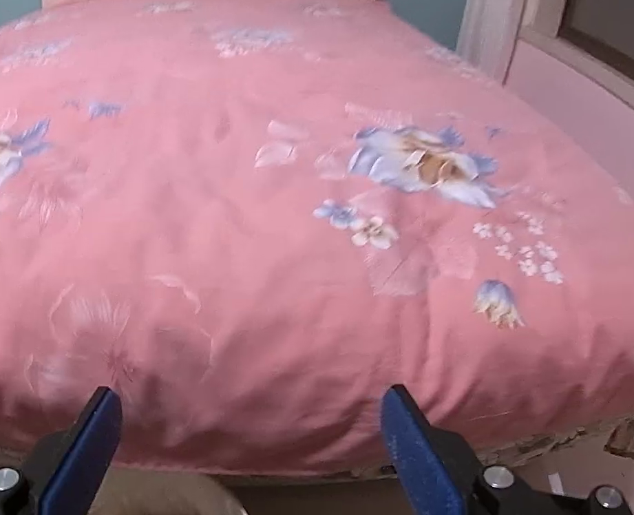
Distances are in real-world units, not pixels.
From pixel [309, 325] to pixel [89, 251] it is 19.2 cm.
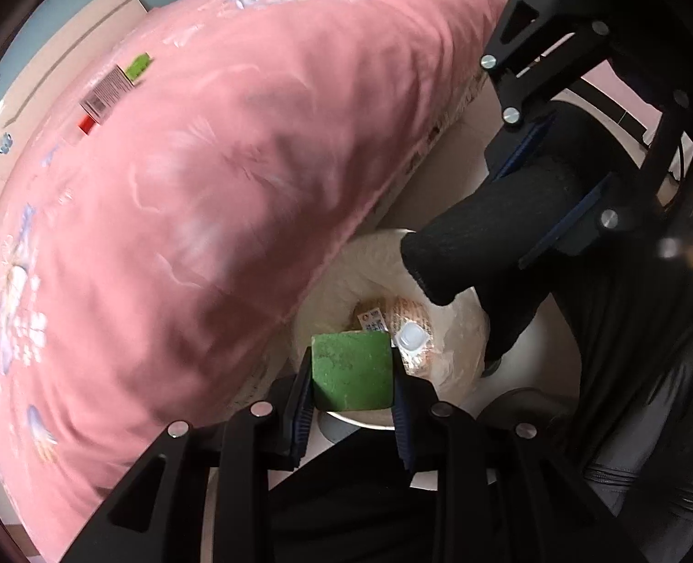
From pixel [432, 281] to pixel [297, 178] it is 12.6 cm.
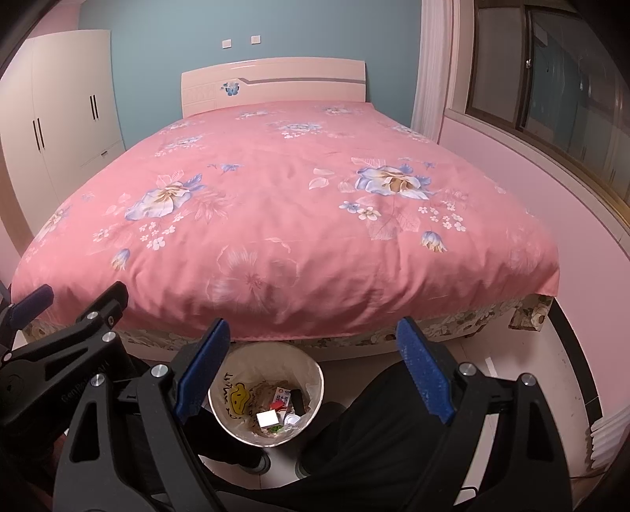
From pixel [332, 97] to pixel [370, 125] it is 111.2 cm.
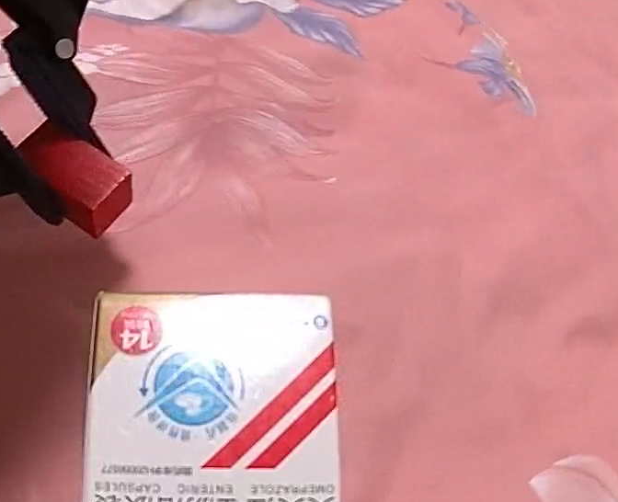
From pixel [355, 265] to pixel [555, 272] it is 12.3 cm.
